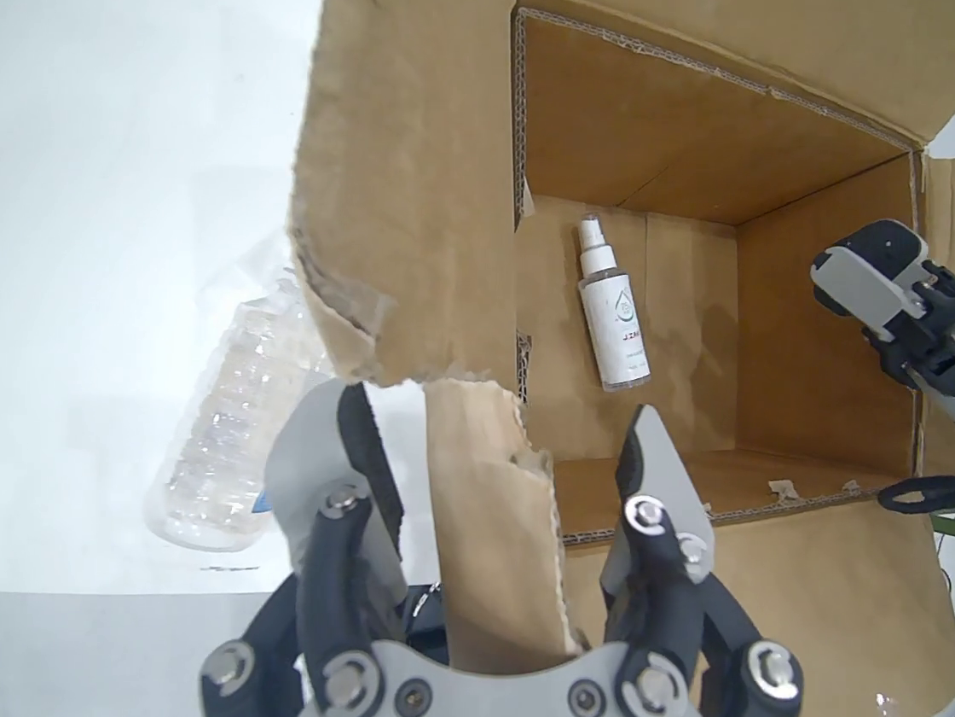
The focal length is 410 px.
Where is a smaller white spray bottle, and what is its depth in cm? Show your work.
Position in the image: (604, 287)
Endpoints: (587, 215), (629, 387)
Span in pixels = √((629 − 587)² + (387 − 215)²) = 177 px
Physical span ≈ 14.9 cm
Depth = focal length × physical span ÷ span in pixels = 410 × 14.9 ÷ 177 = 34.5 cm
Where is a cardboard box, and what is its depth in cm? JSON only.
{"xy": [736, 115], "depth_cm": 24.1}
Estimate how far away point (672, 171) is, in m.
0.307
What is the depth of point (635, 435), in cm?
10.8
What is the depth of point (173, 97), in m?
0.248
